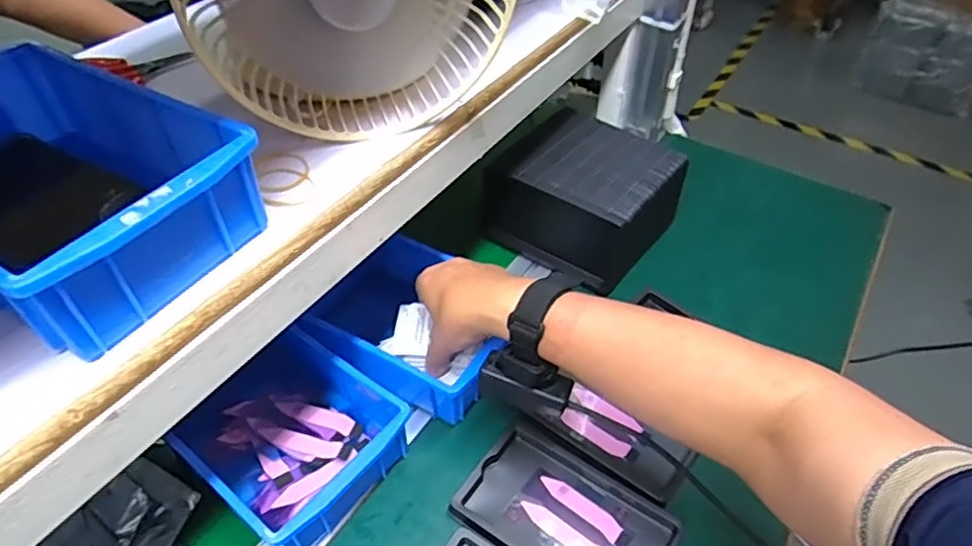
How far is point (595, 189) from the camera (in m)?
0.625
